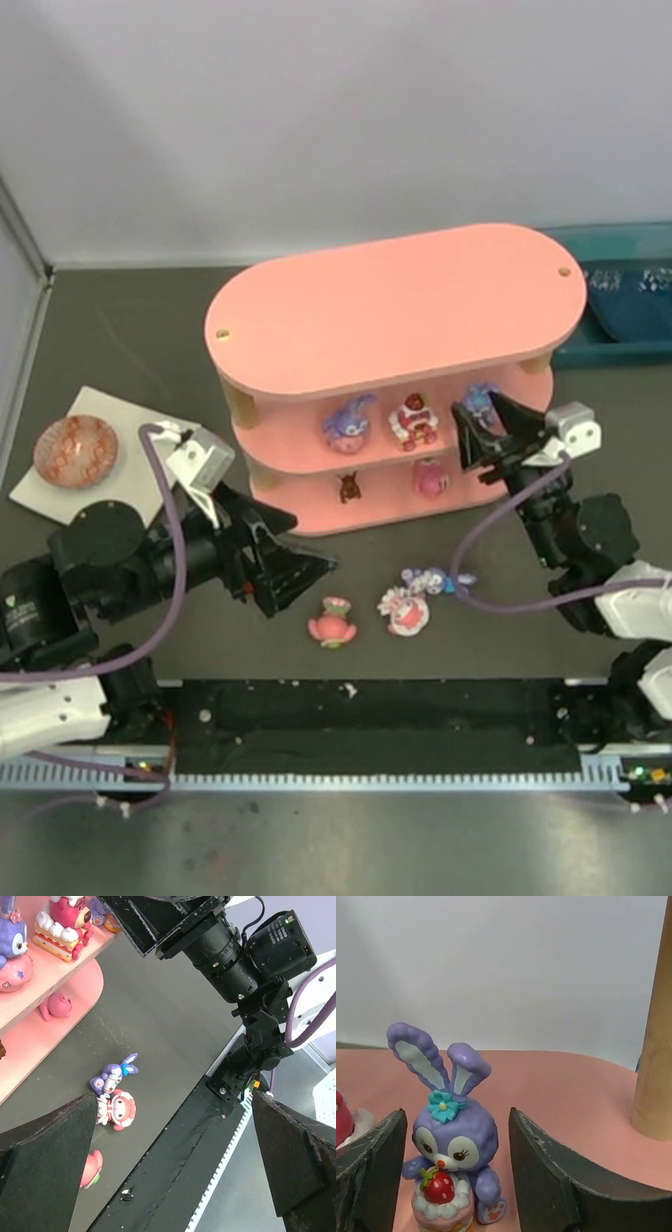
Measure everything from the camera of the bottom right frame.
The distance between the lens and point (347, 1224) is 7 centimeters.
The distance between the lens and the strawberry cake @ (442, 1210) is 12 centimeters.
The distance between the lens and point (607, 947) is 54 centimeters.
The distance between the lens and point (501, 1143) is 19 centimeters.
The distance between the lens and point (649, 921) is 51 centimeters.
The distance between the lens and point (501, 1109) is 21 centimeters.
